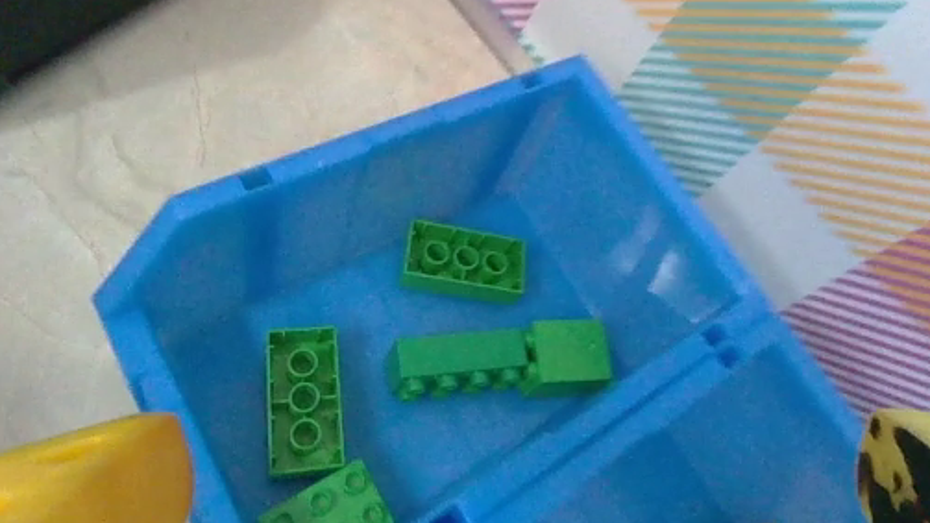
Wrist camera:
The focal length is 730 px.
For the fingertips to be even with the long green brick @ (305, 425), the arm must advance 17.3 cm.
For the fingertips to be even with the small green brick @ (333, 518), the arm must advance 14.3 cm.
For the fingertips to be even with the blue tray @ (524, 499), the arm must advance 10.5 cm.
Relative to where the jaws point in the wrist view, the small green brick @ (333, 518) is 19.2 cm down.
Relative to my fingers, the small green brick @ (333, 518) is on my left.
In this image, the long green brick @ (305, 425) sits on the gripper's left.
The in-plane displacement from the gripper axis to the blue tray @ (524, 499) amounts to 0.2 cm right and 13.5 cm down.
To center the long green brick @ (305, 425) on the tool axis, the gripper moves 9.5 cm left and 17.0 cm down.
